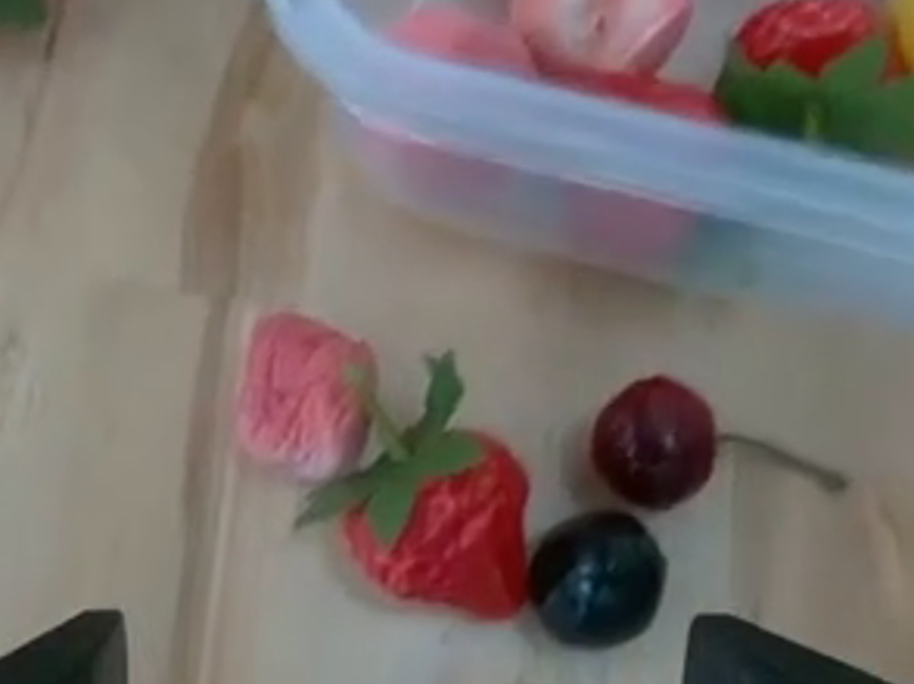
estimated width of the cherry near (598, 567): 2 centimetres
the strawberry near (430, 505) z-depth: 16 centimetres
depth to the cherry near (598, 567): 17 centimetres
